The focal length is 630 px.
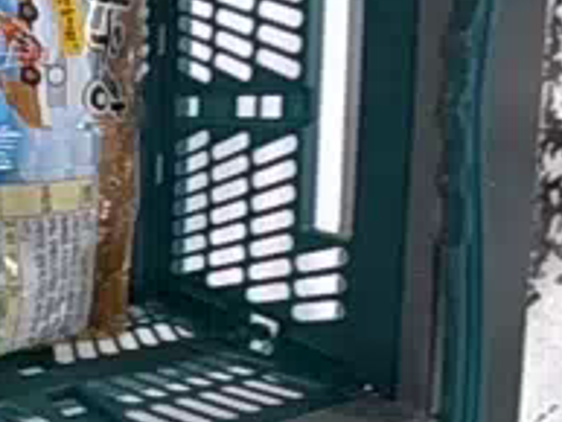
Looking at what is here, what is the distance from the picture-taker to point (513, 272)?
208.8cm

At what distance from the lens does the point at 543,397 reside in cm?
232.1

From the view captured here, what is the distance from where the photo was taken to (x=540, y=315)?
2.243 meters

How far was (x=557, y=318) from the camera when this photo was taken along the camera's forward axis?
2.330 metres

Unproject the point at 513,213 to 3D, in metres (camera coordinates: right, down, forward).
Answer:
(0.691, 0.004, 2.048)

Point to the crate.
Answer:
(377,117)

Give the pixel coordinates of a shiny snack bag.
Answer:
(13,117)

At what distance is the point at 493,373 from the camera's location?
82.18 inches

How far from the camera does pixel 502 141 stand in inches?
77.11

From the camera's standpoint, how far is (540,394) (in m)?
2.307

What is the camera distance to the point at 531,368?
2245 millimetres
